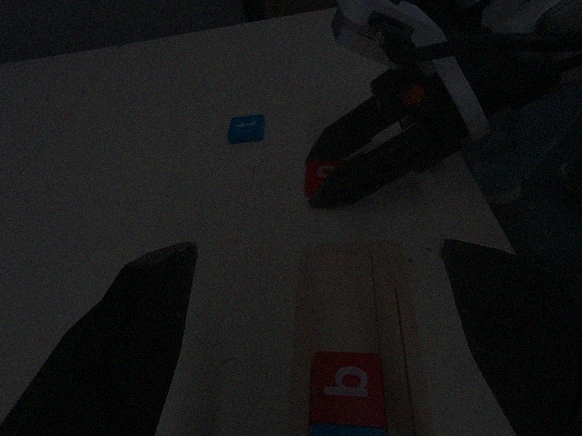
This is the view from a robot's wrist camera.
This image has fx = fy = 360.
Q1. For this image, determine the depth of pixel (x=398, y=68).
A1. 21.2 centimeters

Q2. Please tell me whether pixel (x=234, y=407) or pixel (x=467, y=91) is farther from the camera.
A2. Pixel (x=467, y=91)

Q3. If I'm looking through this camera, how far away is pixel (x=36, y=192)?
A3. 30.5 centimeters

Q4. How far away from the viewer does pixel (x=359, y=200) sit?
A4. 22.7 centimeters

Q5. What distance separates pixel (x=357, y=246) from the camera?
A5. 20.4 centimeters

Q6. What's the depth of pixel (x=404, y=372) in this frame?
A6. 15.3 centimeters

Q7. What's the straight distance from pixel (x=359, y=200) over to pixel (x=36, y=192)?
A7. 27.5 centimeters

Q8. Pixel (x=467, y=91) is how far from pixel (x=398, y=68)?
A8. 4.6 centimeters

